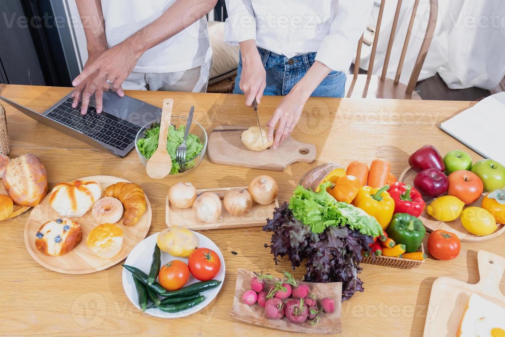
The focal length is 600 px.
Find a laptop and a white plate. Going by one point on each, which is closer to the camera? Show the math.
Laptop: at (98, 124), depth ≈ 153.1 cm
White plate: at (144, 264), depth ≈ 123.5 cm
Compare the depths: 123.5 < 153.1
Answer: white plate
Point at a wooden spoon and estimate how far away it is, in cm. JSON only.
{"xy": [161, 152], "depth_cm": 138.8}
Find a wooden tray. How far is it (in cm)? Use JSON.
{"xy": [87, 222], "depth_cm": 132.5}
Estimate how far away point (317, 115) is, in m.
1.58
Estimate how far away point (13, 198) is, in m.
1.34
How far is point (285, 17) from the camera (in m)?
1.57
